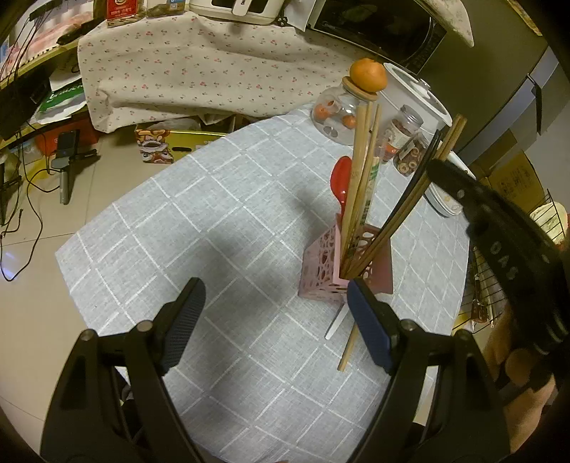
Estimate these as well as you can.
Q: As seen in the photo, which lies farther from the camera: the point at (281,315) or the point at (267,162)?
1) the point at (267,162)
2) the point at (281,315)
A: 1) the point at (267,162)
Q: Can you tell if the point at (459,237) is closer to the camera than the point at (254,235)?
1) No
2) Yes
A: 1) No
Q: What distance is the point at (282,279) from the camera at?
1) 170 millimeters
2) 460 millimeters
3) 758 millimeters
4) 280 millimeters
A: 4) 280 millimeters
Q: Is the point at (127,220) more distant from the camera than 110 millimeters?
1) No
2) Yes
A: 2) Yes
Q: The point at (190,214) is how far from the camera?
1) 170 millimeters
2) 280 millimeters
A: 2) 280 millimeters
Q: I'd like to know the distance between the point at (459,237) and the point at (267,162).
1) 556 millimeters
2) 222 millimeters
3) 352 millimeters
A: 1) 556 millimeters
